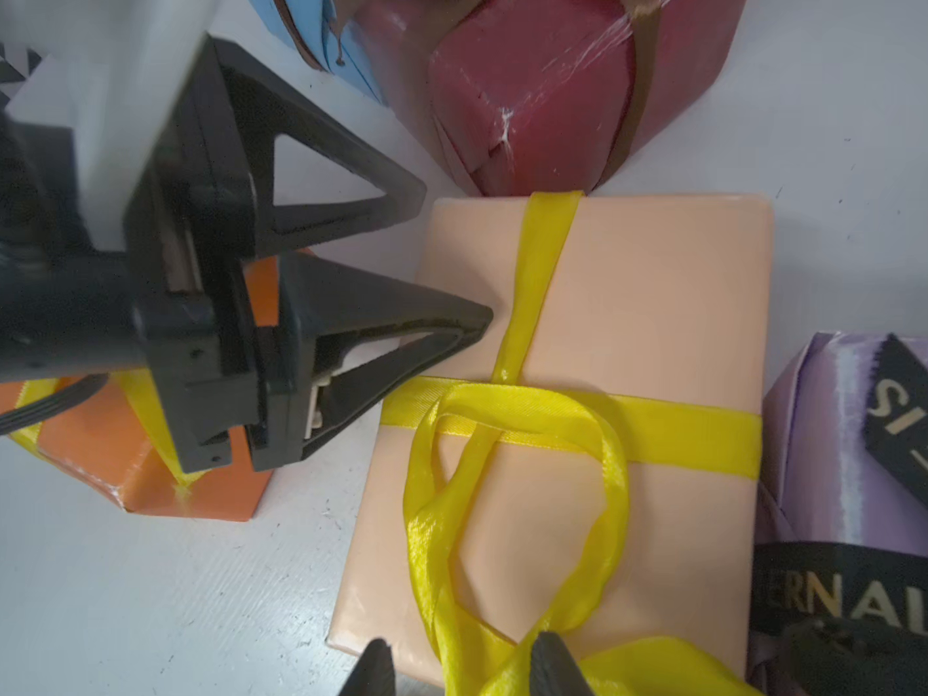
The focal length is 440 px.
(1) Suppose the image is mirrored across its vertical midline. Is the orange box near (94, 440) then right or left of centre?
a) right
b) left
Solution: a) right
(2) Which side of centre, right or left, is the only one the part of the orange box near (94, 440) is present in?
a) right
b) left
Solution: b) left
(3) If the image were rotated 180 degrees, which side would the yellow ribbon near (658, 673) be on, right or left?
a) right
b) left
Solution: b) left
